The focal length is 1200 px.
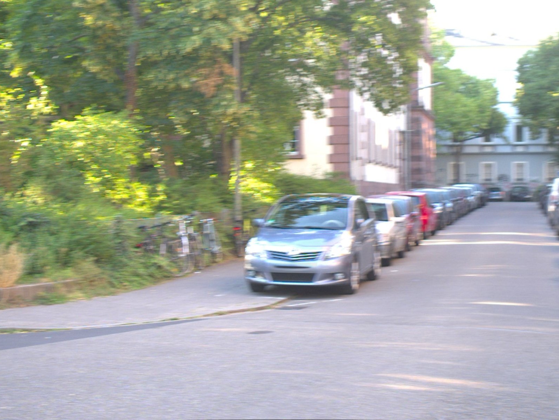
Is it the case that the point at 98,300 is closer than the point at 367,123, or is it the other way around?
the point at 98,300

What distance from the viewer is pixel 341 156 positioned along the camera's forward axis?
5255 centimetres

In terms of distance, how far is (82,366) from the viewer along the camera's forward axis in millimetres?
11590

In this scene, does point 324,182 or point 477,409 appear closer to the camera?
point 477,409

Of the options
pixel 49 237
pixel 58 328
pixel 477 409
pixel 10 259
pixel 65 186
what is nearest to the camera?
pixel 477 409

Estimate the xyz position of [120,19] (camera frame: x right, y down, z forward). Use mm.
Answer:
(-3225, -3826, 24171)

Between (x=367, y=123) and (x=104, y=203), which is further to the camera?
(x=367, y=123)

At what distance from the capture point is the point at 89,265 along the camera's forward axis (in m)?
18.8

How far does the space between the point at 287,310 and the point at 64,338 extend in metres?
4.64

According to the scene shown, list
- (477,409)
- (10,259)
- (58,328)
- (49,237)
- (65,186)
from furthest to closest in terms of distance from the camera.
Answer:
1. (65,186)
2. (49,237)
3. (10,259)
4. (58,328)
5. (477,409)

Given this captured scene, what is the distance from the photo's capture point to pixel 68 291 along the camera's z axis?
17673mm

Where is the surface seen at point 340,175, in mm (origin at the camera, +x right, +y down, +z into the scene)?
(2443, -1365, 47680)

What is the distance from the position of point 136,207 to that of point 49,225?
569 cm

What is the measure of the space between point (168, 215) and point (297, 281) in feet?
20.3

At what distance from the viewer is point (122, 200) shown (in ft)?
80.6

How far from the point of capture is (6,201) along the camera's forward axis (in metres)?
22.3

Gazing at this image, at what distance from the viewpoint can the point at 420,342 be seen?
1316 centimetres

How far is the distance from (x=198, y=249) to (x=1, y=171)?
13.2ft

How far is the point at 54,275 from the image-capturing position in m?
18.3

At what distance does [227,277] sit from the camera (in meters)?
23.2

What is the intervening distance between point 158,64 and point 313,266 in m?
10.6

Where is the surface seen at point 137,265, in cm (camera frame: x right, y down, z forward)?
(-237, 91, 1994)

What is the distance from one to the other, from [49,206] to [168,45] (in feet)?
16.1
